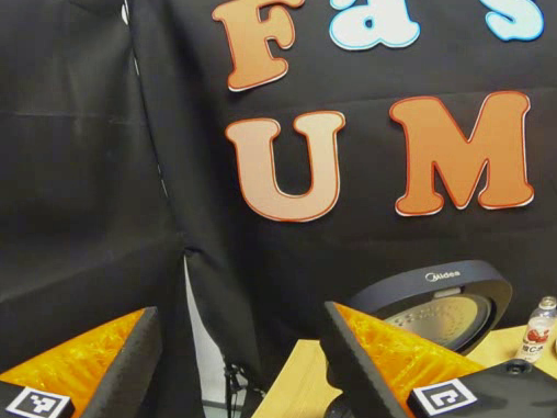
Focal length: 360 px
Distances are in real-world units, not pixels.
The spot at pixel x=212, y=227 and the spot at pixel x=266, y=298 are 34.3 cm apart.
The depth of the spot at pixel x=19, y=228 is 54.9 cm.
The straight-line distance between the spot at pixel x=282, y=193 and the spot at pixel x=203, y=216 is 30.0 cm.
From the viewpoint of this photo, the spot at pixel x=212, y=227 is 115.4 cm away.
